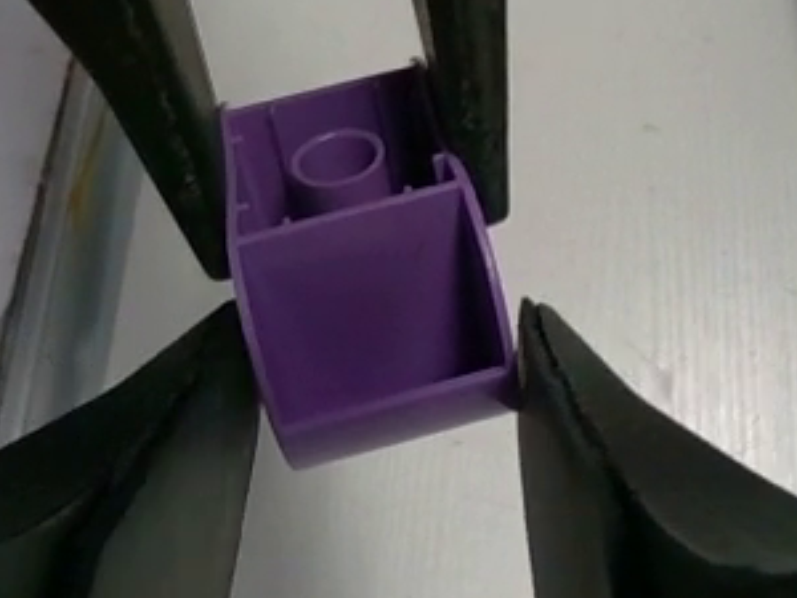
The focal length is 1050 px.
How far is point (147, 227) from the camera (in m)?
0.415
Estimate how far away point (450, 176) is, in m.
0.139
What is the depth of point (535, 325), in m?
0.139
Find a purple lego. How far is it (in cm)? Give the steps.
Location: (370, 296)
Edge pixels: (238, 295), (485, 231)
Size in pixels = sqrt((485 - 238)**2 + (295 - 231)**2) = 255 px
Physical size ~ 3.3 cm
Distance from the camera = focal length * physical size / size in pixels = 1050 * 3.3 / 255 = 13.6 cm
